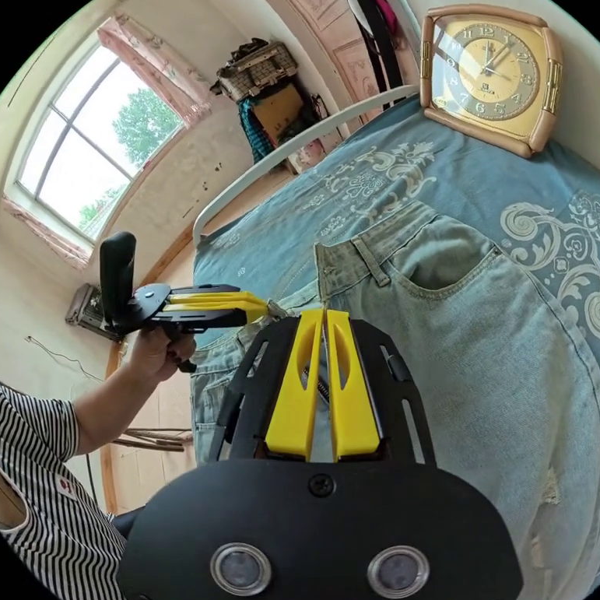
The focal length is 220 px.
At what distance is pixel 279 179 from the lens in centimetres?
208.8

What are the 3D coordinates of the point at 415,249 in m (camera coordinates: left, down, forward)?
(-0.143, -0.066, 0.247)

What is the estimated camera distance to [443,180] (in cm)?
30.0

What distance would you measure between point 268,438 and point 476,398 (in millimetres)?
206

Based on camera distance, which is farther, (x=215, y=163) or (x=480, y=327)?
(x=215, y=163)

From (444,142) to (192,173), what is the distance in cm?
254.2

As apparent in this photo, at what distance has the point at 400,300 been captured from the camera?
0.237m

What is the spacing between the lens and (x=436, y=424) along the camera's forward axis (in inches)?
6.34

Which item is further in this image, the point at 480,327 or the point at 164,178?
the point at 164,178

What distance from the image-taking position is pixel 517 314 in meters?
0.154

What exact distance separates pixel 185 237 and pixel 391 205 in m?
2.868

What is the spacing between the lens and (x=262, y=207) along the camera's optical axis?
0.570 metres

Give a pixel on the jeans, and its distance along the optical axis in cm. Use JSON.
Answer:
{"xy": [475, 357], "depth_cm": 16.7}

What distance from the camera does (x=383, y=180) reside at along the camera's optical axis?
37.8 cm

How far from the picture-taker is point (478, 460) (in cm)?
12.0

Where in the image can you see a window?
[95, 149]

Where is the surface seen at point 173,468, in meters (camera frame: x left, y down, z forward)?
(0.885, 1.092, 1.055)

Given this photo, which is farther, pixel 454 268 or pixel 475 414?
pixel 454 268

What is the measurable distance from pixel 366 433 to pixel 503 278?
24.3 cm
